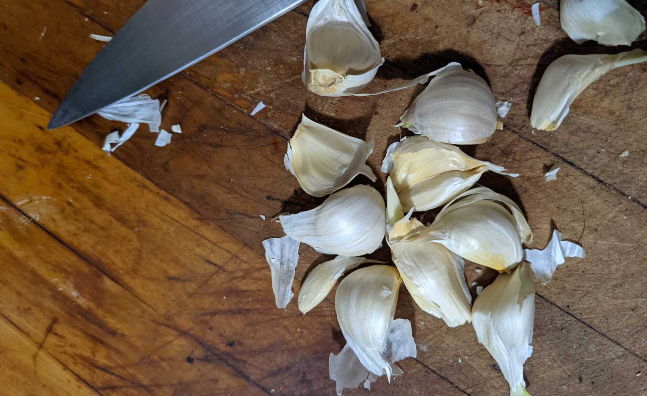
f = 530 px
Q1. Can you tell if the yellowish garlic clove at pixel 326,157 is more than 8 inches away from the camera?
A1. No

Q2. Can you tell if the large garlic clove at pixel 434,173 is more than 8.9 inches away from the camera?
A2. No

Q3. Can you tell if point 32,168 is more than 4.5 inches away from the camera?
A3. Yes

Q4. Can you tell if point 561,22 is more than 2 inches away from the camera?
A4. Yes

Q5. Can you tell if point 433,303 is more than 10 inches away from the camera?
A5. No

